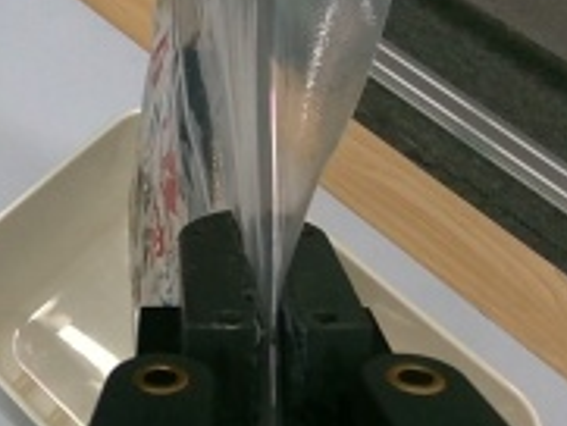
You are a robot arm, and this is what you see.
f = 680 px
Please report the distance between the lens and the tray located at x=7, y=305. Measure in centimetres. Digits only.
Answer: 32.9
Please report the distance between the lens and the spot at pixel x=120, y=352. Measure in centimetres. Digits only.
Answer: 35.3
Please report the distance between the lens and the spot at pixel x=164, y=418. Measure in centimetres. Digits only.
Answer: 6.3
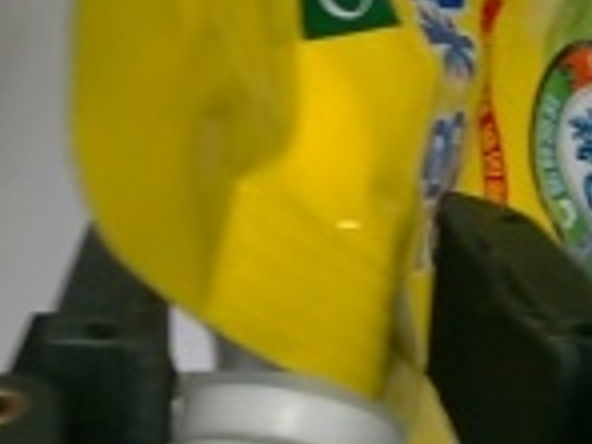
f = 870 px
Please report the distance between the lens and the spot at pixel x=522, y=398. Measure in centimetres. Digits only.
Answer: 8.0
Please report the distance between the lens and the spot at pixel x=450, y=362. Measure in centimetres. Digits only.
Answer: 9.4
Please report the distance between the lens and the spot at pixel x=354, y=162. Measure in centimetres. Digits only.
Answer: 9.2
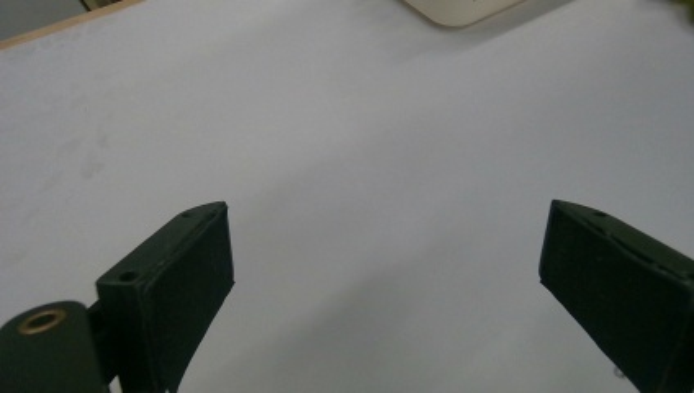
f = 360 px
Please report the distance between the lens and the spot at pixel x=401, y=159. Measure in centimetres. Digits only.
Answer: 18.3
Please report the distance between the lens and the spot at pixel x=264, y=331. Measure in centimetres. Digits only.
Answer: 14.1
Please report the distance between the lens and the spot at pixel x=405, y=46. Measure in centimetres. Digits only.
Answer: 23.7
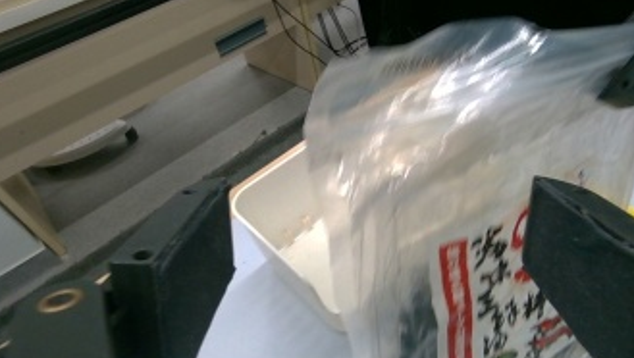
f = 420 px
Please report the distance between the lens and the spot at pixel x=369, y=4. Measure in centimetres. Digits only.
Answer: 144.0
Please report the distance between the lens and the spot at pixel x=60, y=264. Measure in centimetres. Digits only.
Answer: 138.6
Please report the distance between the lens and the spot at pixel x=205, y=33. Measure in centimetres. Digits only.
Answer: 142.0
